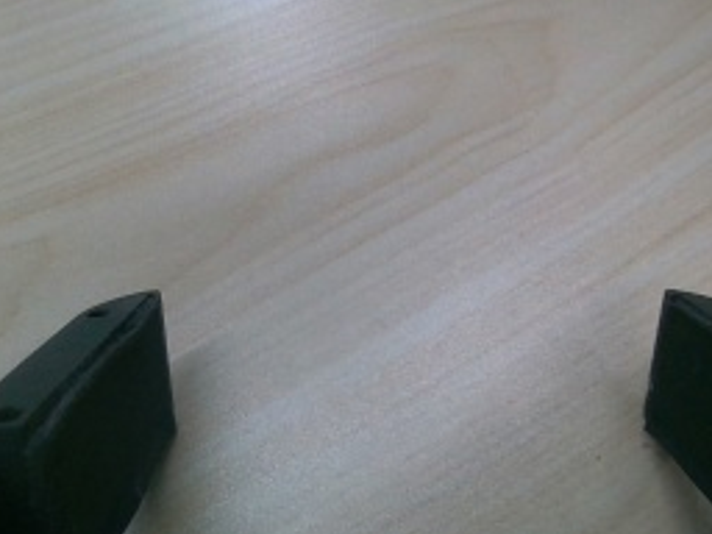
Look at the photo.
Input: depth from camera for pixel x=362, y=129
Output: Close to 0.135 meters.
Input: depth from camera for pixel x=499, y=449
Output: Close to 0.100 meters.
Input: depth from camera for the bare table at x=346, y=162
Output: Close to 0.131 meters.
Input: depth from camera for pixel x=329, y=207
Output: Close to 0.125 meters.
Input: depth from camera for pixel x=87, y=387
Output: Close to 0.067 meters.
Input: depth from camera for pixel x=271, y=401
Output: Close to 0.104 meters.
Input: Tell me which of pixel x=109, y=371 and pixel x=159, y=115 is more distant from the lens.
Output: Probably pixel x=159, y=115.
